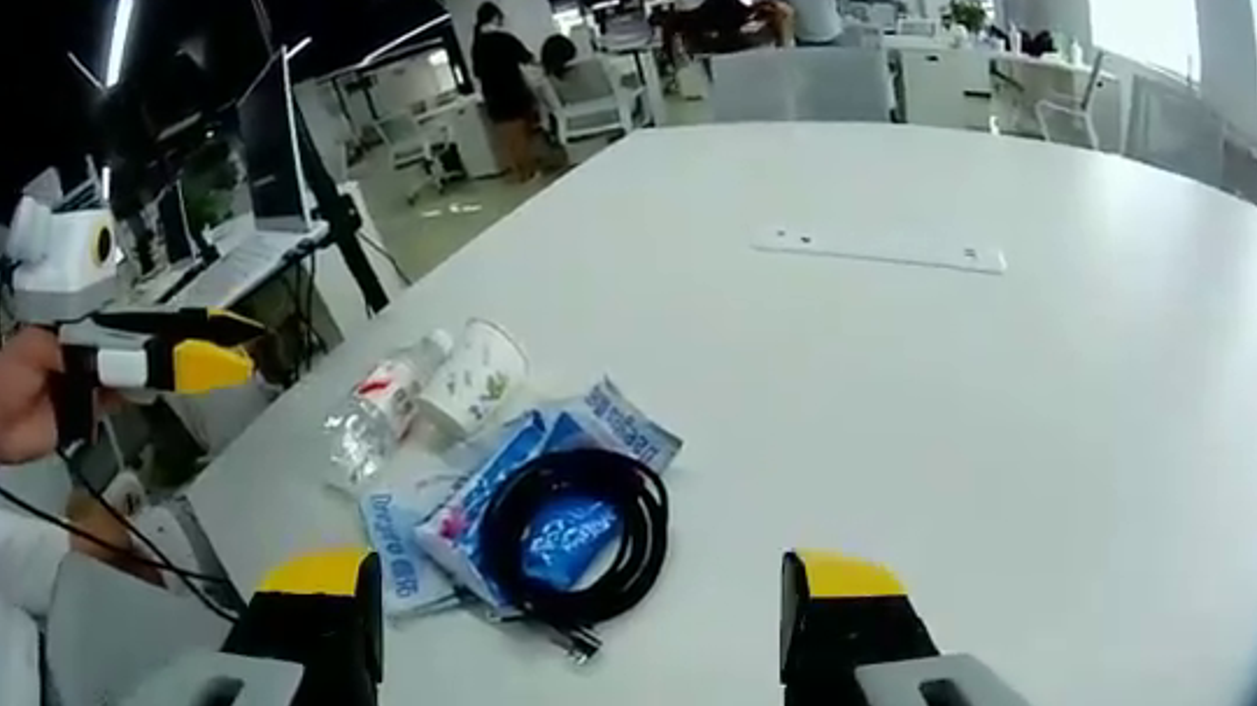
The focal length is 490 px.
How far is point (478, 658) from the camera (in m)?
0.229
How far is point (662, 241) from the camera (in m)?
0.587
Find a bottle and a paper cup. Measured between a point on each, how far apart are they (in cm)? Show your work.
Bottle: pixel (366, 427), depth ≈ 38.6 cm
Paper cup: pixel (485, 364), depth ≈ 37.5 cm
Difference across the image ≈ 12.0 cm
Depth difference = 38.6 - 37.5 = 1.1 cm
Total distance = sqrt(difference across the image^2 + depth difference^2) = sqrt(12.0^2 + 1.1^2) = 12.1 cm
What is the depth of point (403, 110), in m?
4.458
